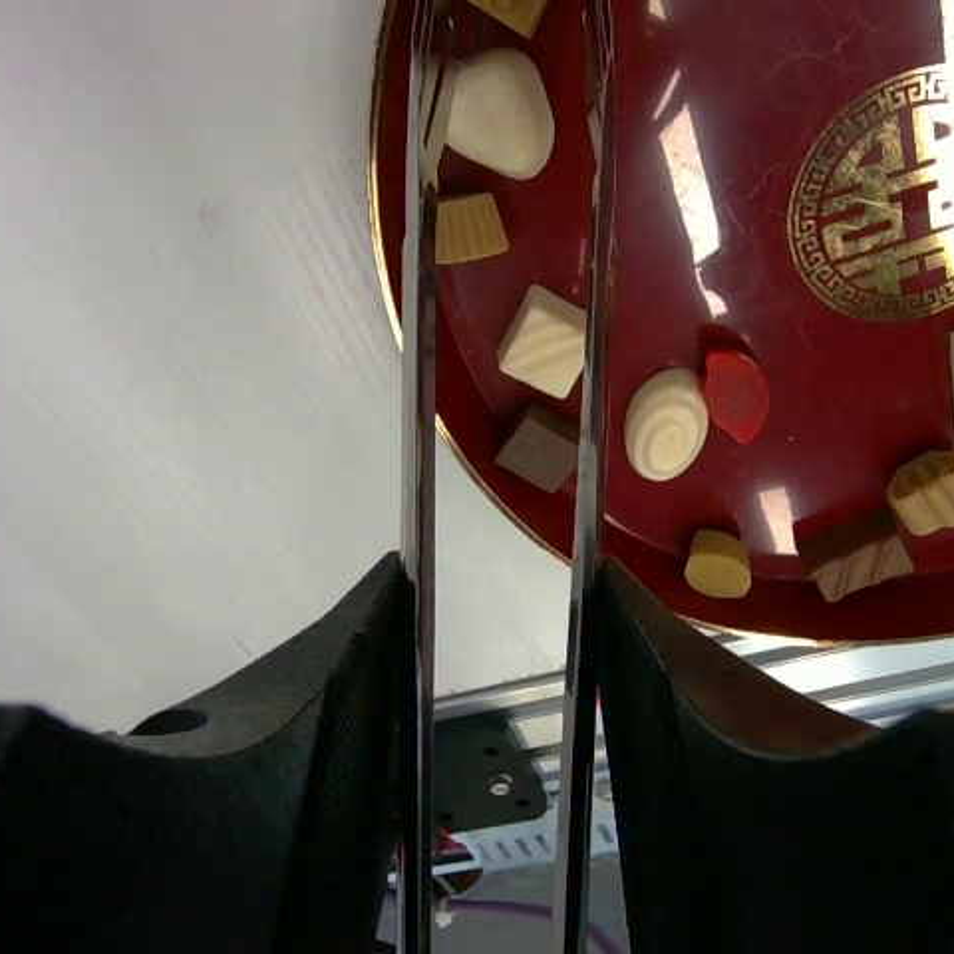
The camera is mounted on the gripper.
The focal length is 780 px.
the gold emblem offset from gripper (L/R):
Right: 0.12 m
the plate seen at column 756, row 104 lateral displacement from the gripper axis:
Right: 0.07 m
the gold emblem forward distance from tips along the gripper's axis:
0.12 m
